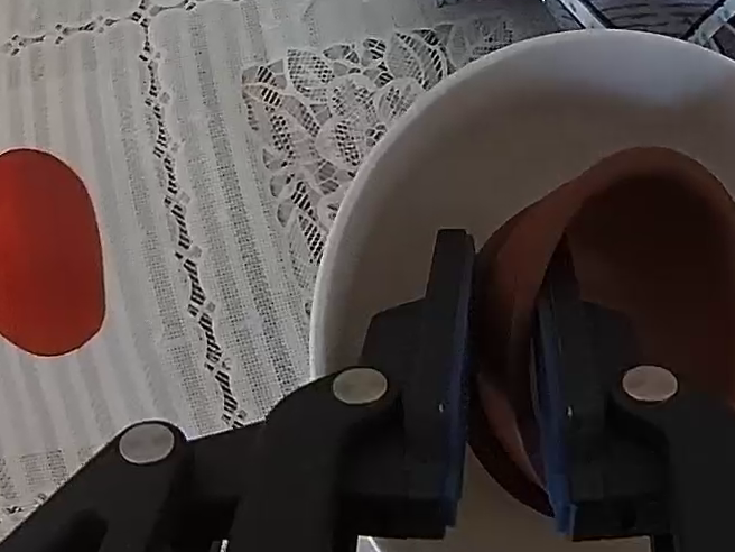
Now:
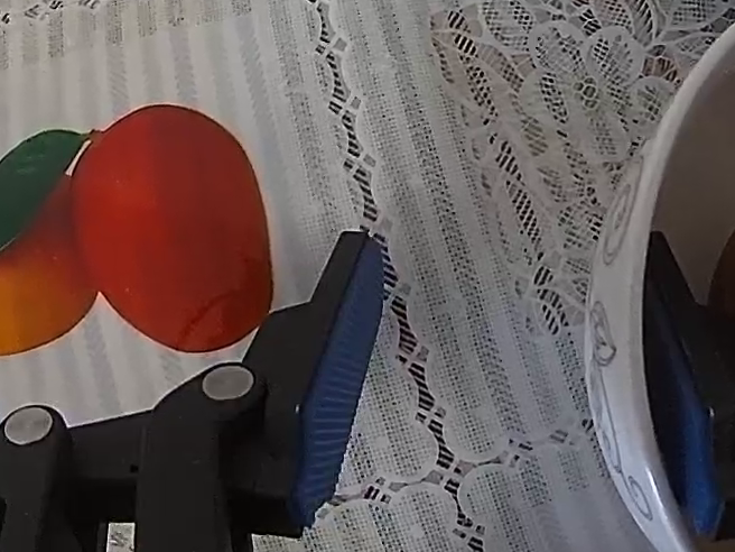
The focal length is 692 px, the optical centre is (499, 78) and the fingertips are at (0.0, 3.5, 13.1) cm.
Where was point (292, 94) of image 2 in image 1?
[125, 140]
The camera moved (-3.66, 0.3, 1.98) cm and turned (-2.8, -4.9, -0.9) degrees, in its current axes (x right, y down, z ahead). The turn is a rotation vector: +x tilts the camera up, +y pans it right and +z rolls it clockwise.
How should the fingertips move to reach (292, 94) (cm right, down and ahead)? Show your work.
Same point in image 1: (125, 140)
Lens distortion: too large to triangulate
Estimated depth: about 14.5 cm
Right of the camera: about -4.5 cm
Down from the camera: about 0.4 cm
From the fingertips = (right, down, depth) - fingertips = (-4.5, 0.4, 14.5) - (0.0, 3.5, 13.1) = (-4.5, -3.1, 1.4) cm
Between the fingers? no
